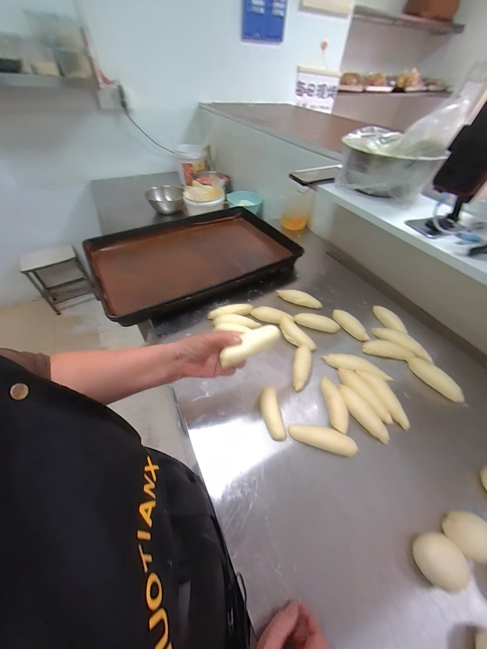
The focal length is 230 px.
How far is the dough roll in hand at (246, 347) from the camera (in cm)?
36.2
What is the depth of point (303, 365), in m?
0.494
